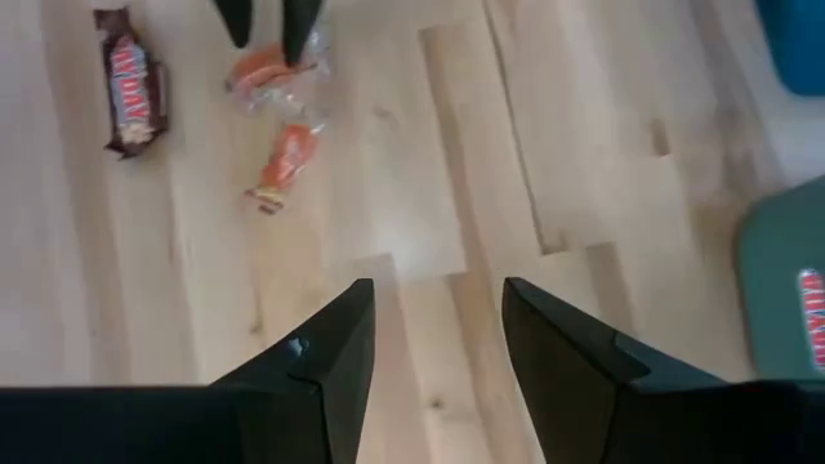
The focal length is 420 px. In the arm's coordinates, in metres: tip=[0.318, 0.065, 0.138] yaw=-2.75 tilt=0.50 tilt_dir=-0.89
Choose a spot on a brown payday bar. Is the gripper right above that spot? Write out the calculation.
Brown payday bar: pixel (133, 70)
Spot straight below the gripper: (466, 288)
Error right in the image ≈ -0.200 m
Error up in the image ≈ 0.132 m
Image right, in the arm's axes = (cos(yaw), sin(yaw)) = (cos(-2.75), sin(-2.75)) = (-0.924, -0.382)
Image up, in the arm's axes = (-sin(yaw), cos(yaw)) = (0.382, -0.924)
Move = error right × image right + error up × image up = -0.200 × (-0.924, -0.382) + 0.132 × (0.382, -0.924) = (0.235, -0.046) m
Goal = tip + move = (0.318, 0.065) + (0.235, -0.046) = (0.553, 0.019) m
Length of the move = √(0.235² + (-0.046)²) = 0.239 m
Lined up (within 0.02 m)? 0.239 ≥ 0.02, so no
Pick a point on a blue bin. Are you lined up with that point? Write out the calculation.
Blue bin: pixel (801, 58)
Spot straight below the gripper: (466, 288)
Error right in the image ≈ 0.182 m
Error up in the image ≈ 0.125 m
Image right, in the arm's axes = (cos(yaw), sin(yaw)) = (cos(-2.75), sin(-2.75)) = (-0.924, -0.382)
Image up, in the arm's axes = (-sin(yaw), cos(yaw)) = (0.382, -0.924)
Move = error right × image right + error up × image up = 0.182 × (-0.924, -0.382) + 0.125 × (0.382, -0.924) = (-0.120, -0.185) m
Goal = tip + move = (0.318, 0.065) + (-0.120, -0.185) = (0.198, -0.120) m
Length of the move = √((-0.120)² + (-0.185)²) = 0.221 m
Lined up (within 0.02 m)? 0.221 ≥ 0.02, so no
